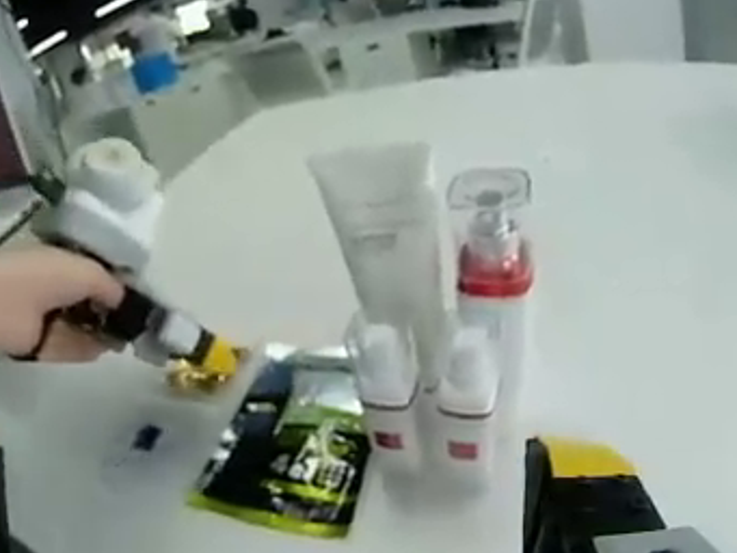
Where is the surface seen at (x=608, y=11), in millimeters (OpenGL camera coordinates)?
(1497, 1450, -2086)

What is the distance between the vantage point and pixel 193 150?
2.643 m

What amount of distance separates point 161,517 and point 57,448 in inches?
5.77

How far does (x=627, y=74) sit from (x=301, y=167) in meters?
0.784

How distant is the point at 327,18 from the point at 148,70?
2099 millimetres

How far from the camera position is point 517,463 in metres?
0.260

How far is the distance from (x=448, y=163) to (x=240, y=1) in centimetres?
449.0

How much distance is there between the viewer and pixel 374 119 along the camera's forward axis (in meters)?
0.893

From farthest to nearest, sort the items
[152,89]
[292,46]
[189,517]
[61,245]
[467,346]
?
[152,89] > [292,46] > [189,517] > [61,245] > [467,346]

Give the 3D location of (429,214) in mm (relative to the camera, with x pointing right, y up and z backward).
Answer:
(30, 29, -220)

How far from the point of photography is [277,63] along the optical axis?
1.961 m

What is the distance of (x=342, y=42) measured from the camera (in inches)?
88.84

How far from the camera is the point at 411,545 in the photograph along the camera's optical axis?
230 millimetres

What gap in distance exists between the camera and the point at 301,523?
0.821 ft

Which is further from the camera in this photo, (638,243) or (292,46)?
(292,46)

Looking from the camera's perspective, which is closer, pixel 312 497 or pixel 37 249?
pixel 37 249

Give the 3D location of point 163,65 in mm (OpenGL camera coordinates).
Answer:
(-1342, 1446, -2656)

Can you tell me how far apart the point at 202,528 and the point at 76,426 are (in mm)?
184

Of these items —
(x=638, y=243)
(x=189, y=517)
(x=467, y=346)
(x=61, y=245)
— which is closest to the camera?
(x=467, y=346)

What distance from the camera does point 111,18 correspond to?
12.113ft

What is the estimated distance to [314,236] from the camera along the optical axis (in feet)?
1.789

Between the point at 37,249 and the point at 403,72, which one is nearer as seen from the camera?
the point at 37,249

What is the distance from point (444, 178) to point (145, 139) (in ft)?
8.896
